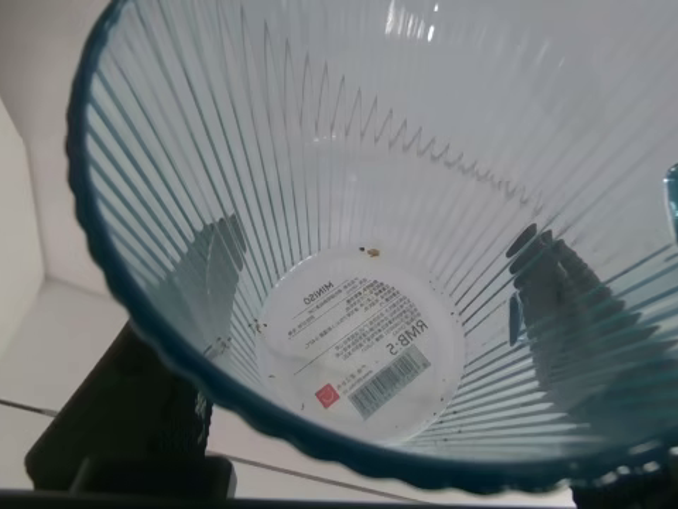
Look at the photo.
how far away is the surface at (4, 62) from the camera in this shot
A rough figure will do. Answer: 28 cm.
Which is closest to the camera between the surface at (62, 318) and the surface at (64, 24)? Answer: The surface at (64, 24).
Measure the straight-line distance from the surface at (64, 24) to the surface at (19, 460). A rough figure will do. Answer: 44 cm.
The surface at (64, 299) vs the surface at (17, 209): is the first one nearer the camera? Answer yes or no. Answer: No.
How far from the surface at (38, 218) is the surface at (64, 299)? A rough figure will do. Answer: 13 cm.
